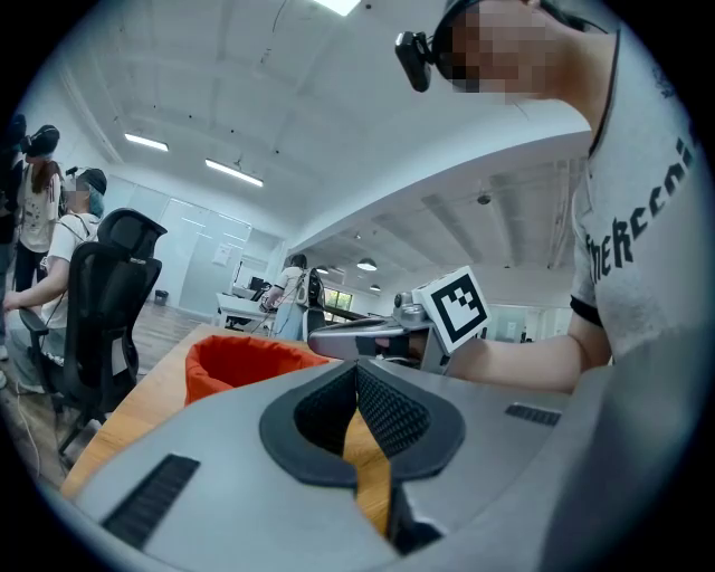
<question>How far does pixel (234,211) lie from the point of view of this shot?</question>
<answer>340.6 cm.</answer>
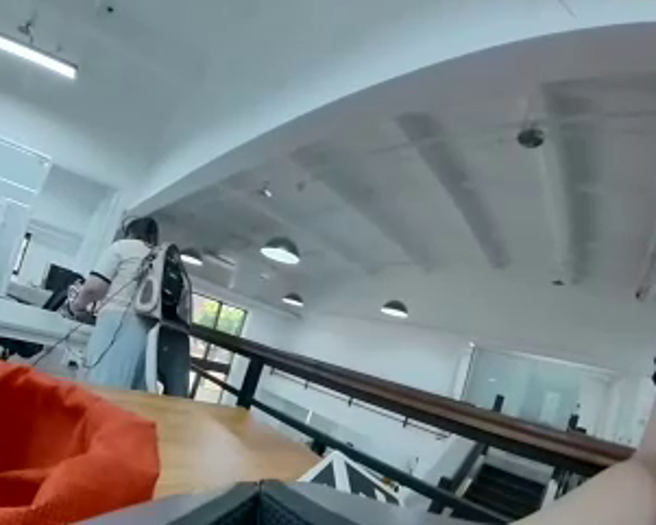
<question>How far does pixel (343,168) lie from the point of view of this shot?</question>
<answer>388.9 cm.</answer>
